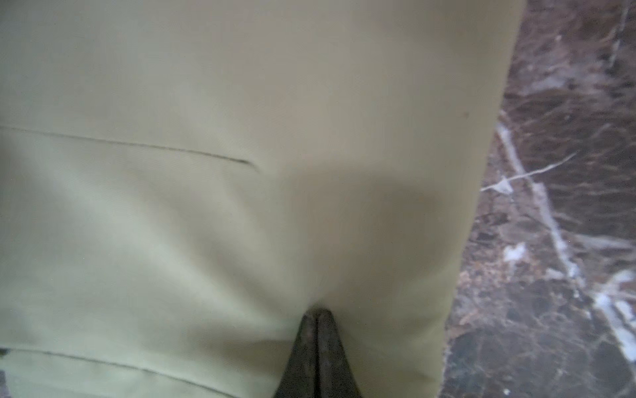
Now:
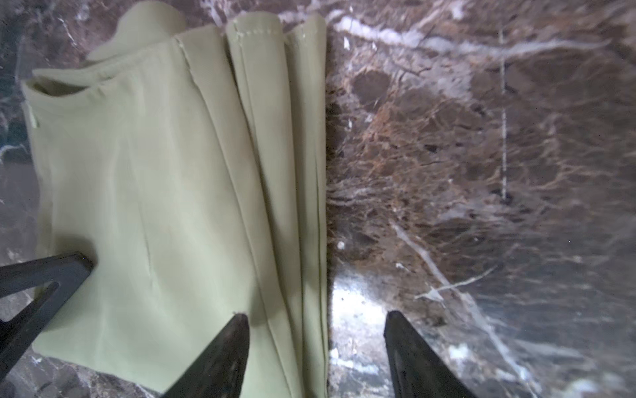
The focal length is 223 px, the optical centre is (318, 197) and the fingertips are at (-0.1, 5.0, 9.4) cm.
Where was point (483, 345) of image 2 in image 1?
[542, 242]
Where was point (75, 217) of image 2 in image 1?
out of view
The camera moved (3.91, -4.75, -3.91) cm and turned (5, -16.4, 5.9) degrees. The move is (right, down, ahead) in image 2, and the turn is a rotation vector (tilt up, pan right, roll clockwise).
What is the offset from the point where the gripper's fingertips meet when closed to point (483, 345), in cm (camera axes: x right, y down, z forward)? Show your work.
Same point in image 1: (542, 242)
Lens distortion: small
With the camera's turn undone = (542, 242) rotated by (-5, 16.4, -5.9) degrees = (746, 250)
Shift in x = 746 - 483 = 263 px
Pixels from centre = 746 - 318 = 428 px
Depth = (focal length · move right - pixels from centre · move ahead) / shift = (223 · 3.91 - 428 · (-3.91)) / 263 = (871.93 - (-1673.48)) / 263 = 2545.41 / 263 = 9.7 cm
Right of the camera ≈ 7.2 cm
Down from the camera ≈ 6.0 cm
Offset = (right, down, depth) - fingertips = (7.2, 6.0, 9.7) - (-0.1, 5.0, 9.4) = (7.3, 1.0, 0.3) cm
Between the fingers? no
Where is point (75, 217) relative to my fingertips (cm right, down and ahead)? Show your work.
Same point in image 1: out of view, so can't triangulate
Estimated depth ≈ 14.4 cm
Right of the camera = (x - centre x) · depth / focal length = (75 - 318) · 14.4 / 223 = -15.7 cm
Down from the camera = (y - centre y) · depth / focal length = (217 - 197) · 14.4 / 223 = 1.3 cm
Offset = (right, down, depth) - fingertips = (-15.7, 1.3, 14.4) - (-0.1, 5.0, 9.4) = (-15.6, -3.7, 5.0) cm
Between the fingers? no
